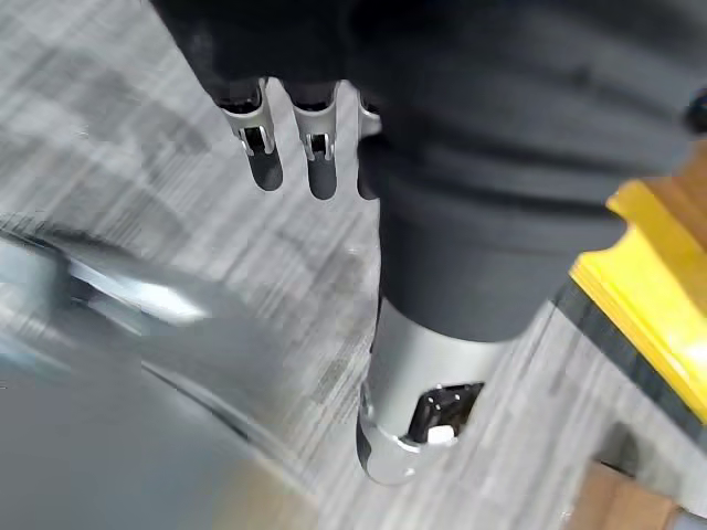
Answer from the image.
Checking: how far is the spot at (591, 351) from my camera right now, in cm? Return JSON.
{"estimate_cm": 86.5}
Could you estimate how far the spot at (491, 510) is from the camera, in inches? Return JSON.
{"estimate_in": 29.0}
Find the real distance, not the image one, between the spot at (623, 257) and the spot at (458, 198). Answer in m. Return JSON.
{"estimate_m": 0.697}
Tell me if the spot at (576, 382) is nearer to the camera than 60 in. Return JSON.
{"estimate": true}
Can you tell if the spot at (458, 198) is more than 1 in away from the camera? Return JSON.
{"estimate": true}
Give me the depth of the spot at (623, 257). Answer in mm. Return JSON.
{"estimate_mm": 591}
